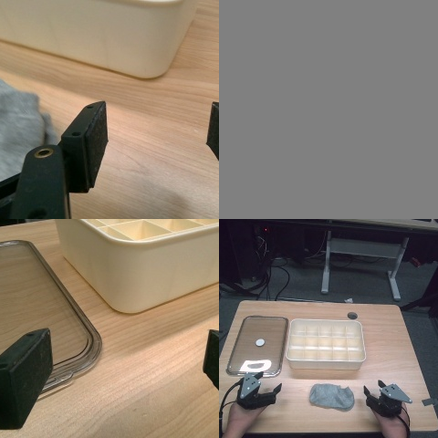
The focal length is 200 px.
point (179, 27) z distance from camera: 166mm
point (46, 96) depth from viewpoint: 190mm
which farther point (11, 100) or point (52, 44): point (52, 44)
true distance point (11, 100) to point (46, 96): 32mm
